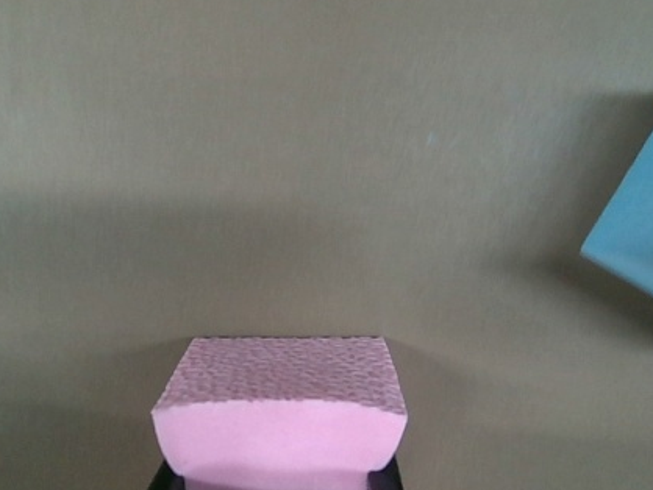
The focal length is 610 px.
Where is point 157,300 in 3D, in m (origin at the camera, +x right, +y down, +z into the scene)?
(-0.055, 0.018, 0.195)

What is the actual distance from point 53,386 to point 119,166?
2.99 inches

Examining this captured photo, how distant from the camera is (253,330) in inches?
7.69

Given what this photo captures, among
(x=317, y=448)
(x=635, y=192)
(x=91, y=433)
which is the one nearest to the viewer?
(x=317, y=448)

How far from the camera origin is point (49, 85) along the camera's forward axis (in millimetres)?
190

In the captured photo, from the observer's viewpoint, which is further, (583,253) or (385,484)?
(583,253)

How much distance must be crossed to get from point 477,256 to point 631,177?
0.052 meters

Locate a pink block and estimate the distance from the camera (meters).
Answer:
(280,400), 0.131 meters

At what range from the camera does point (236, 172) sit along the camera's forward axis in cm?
19.2

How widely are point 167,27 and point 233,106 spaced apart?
0.032 meters

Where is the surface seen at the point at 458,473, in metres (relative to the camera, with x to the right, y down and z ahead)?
(0.044, 0.076, 0.199)

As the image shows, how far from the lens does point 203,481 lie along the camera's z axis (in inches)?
5.22

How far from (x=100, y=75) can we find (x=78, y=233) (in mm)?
50

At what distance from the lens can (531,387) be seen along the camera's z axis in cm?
19.7

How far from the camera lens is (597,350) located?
7.69 inches

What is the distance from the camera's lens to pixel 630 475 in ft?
0.651

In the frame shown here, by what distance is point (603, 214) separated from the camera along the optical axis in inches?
7.48

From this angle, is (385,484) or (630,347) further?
(630,347)
